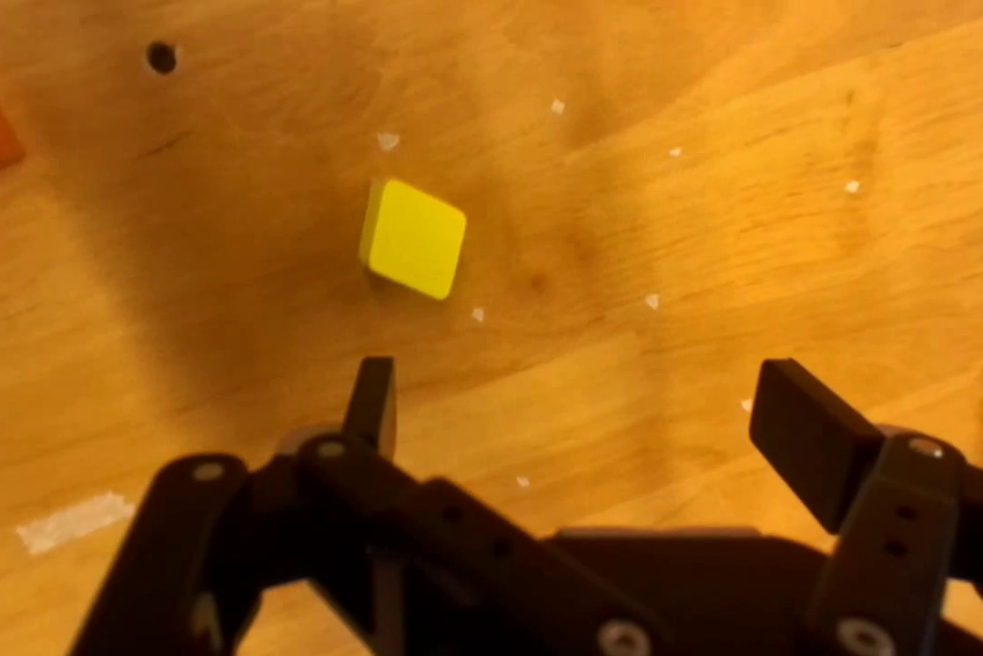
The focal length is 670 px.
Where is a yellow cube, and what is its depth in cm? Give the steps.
Position in the image: (417, 240)
Edge pixels: (392, 281), (428, 194)
Span in the image = √((428 - 392)² + (281 - 194)²) = 94 px
True span ≈ 2.9 cm
Depth = focal length × true span / span in the image = 670 × 2.9 / 94 = 20.7 cm
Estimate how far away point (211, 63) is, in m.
0.210
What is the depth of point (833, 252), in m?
0.267
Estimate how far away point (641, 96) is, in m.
0.237
